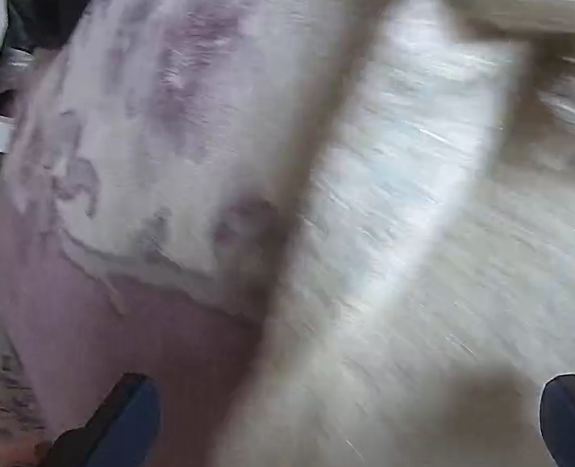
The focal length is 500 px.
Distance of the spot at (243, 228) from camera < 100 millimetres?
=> No.
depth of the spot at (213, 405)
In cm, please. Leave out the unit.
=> 22.7
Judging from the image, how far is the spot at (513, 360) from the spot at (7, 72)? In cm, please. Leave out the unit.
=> 147.1
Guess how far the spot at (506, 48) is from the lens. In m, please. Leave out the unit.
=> 0.121
